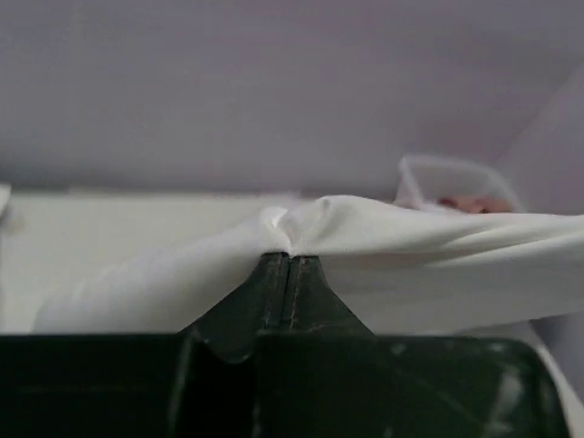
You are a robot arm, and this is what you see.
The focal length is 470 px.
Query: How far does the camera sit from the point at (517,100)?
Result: 85.7 centimetres
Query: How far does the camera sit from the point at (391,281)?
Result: 16.4 centimetres
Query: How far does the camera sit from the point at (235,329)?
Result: 8.3 centimetres
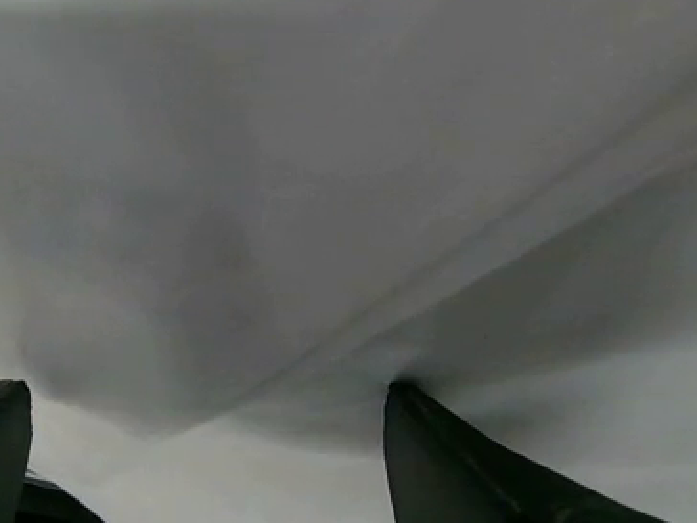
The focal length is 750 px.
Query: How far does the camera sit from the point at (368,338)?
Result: 13.2 centimetres
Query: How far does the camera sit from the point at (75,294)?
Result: 13.5 centimetres
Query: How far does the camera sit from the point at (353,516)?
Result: 20.9 centimetres
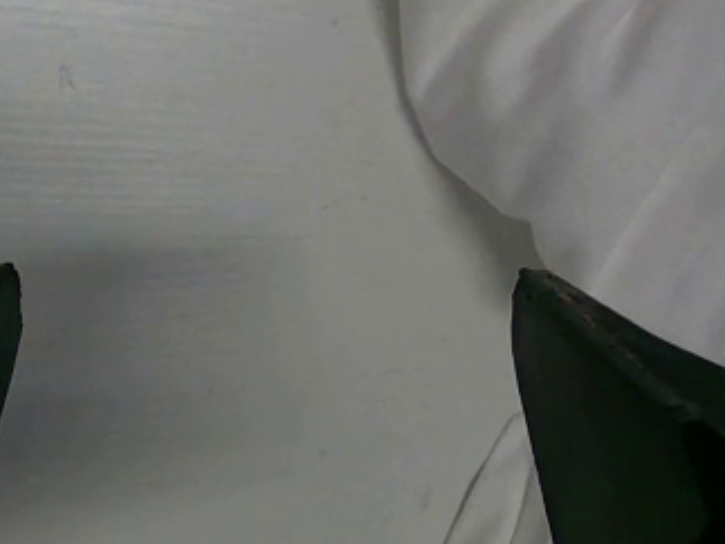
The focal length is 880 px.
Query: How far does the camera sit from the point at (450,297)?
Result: 29.9 centimetres
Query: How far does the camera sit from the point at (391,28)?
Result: 26.0 centimetres
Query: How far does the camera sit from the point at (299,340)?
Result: 27.4 centimetres
